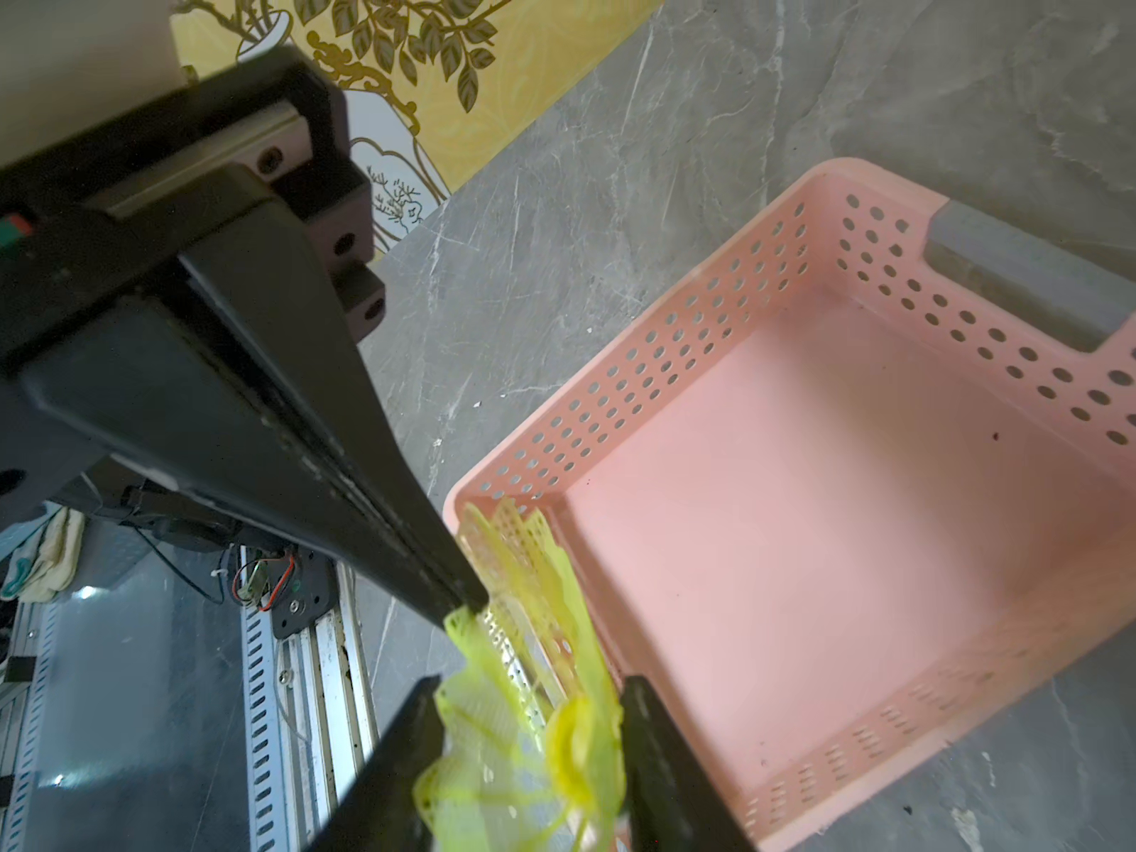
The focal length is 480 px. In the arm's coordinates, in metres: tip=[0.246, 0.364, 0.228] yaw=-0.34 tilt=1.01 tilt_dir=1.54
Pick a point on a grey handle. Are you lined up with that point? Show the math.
Grey handle: pixel (1057, 282)
Spot straight below the gripper: (697, 700)
Offset right in the picture ≈ 0.180 m
Offset up in the picture ≈ 0.147 m
Picture right, in the arm's axes = (cos(yaw), sin(yaw)) = (cos(-0.34), sin(-0.34)) = (0.943, -0.333)
Picture up, in the arm's axes = (-sin(yaw), cos(yaw)) = (0.333, 0.943)
Move = offset right * picture right + offset up * picture up = 0.180 * (0.943, -0.333) + 0.147 * (0.333, 0.943) = (0.219, 0.079) m
Goal = tip + move = (0.246, 0.364) + (0.219, 0.079) = (0.465, 0.443) m
Distance to move = sqrt(0.219^2 + 0.079^2) = 0.233 m
Lined up (within 0.02 m)? 0.233 >= 0.02, so no
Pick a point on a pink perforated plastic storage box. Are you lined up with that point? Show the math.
Pink perforated plastic storage box: pixel (863, 498)
Spot straight below the gripper: (697, 700)
Offset right in the picture ≈ 0.105 m
Offset up in the picture ≈ 0.094 m
Picture right, in the arm's axes = (cos(yaw), sin(yaw)) = (cos(-0.34), sin(-0.34)) = (0.943, -0.333)
Picture up, in the arm's axes = (-sin(yaw), cos(yaw)) = (0.333, 0.943)
Move = offset right * picture right + offset up * picture up = 0.105 * (0.943, -0.333) + 0.094 * (0.333, 0.943) = (0.130, 0.054) m
Goal = tip + move = (0.246, 0.364) + (0.130, 0.054) = (0.376, 0.418) m
Distance to move = sqrt(0.130^2 + 0.054^2) = 0.141 m
Lined up (within 0.02 m)? 0.141 >= 0.02, so no
